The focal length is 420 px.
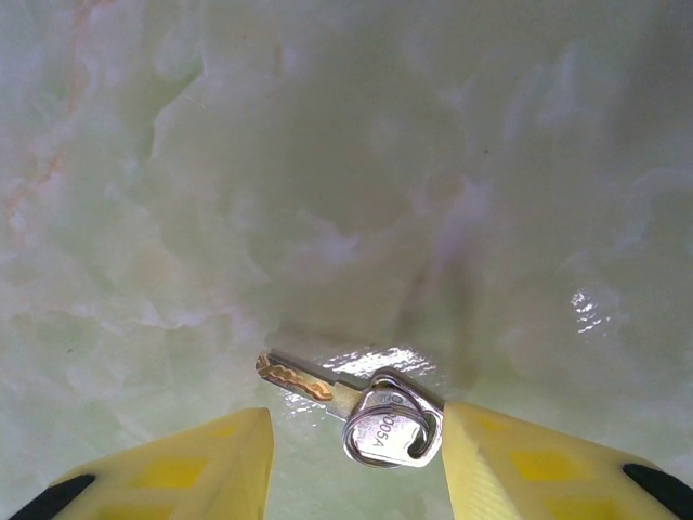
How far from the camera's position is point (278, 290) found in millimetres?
110

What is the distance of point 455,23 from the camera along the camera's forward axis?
8.3 centimetres

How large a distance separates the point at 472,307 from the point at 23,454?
175 mm

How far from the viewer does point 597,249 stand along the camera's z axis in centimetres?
8.9

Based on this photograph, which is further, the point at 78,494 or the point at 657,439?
the point at 657,439

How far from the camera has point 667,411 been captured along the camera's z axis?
9.4 centimetres

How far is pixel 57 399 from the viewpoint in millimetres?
145

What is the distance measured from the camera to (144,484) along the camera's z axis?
0.218 feet

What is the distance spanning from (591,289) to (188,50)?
10.7 cm

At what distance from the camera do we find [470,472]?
7.4cm

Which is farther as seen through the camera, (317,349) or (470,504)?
(317,349)

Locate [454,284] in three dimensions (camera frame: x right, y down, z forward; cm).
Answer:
(2.4, 0.5, 9.8)

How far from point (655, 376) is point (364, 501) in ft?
0.275

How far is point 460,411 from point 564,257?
40 millimetres

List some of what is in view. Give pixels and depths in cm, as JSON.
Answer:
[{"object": "table", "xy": [325, 163], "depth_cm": 9.8}, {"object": "key", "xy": [381, 428], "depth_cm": 11.1}]

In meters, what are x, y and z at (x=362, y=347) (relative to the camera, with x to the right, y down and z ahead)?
(0.003, 0.022, 0.109)

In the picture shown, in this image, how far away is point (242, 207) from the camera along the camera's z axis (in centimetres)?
10.6

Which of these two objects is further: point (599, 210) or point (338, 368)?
point (338, 368)
